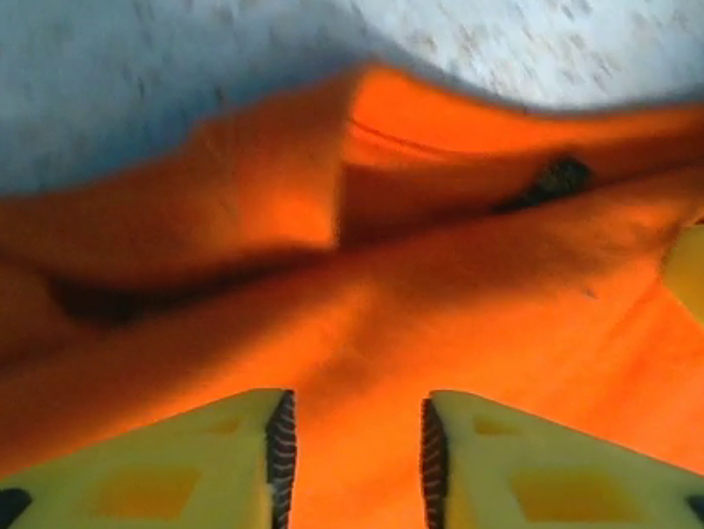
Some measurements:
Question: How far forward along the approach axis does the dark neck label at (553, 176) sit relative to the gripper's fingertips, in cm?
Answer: approximately 6.7 cm

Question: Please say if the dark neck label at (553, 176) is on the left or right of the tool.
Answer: right

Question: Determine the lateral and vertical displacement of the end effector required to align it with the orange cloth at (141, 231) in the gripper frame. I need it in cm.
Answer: left: 3.4 cm; up: 1.8 cm

